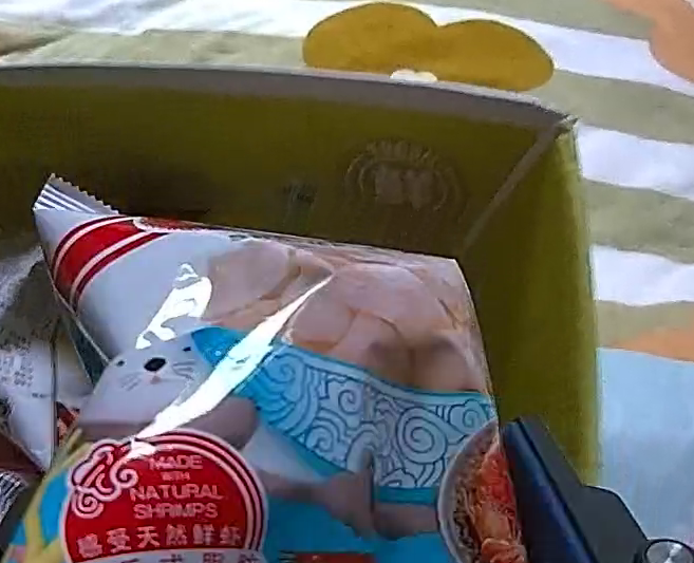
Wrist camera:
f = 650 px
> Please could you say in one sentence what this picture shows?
It shows a glossy packet of snacks inside an open box placed on a patterned cloth.
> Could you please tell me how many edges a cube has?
Twelve edges.
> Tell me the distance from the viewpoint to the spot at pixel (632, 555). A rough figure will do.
About 76 millimeters.
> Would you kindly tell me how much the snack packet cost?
Sorry, the photo doesn't show that.
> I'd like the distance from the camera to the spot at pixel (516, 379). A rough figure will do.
About 186 millimeters.
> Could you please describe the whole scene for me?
An open box with yellow-green inner walls holds a shiny snack packet decorated with a cartoon seal-like animal, along with other packaging at the left. A dark object sits at the lower right. The box rests on a striped fabric with a colorful printed pattern.
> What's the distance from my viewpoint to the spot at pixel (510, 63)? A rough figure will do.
About 630 millimeters.
